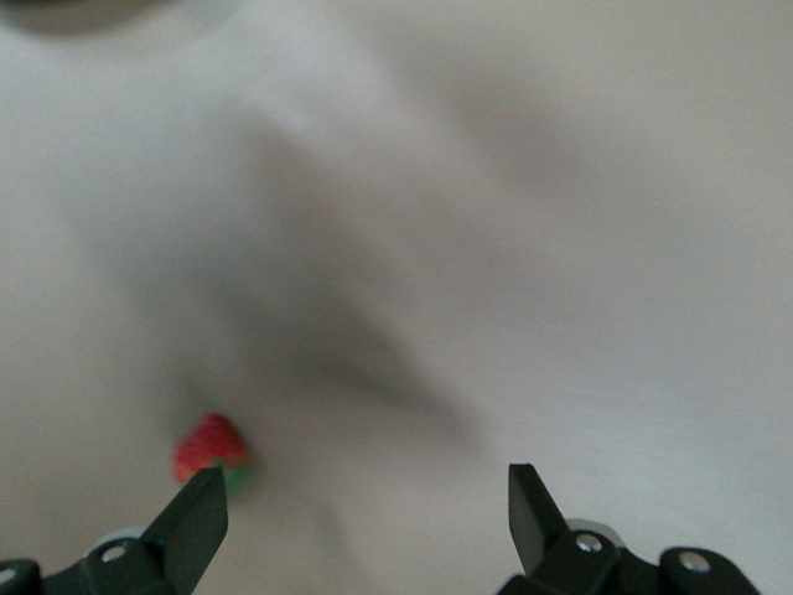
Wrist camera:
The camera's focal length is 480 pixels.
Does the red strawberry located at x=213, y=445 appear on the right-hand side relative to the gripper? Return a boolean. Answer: False
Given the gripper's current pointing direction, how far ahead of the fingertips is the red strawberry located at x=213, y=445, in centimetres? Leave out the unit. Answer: 5.2
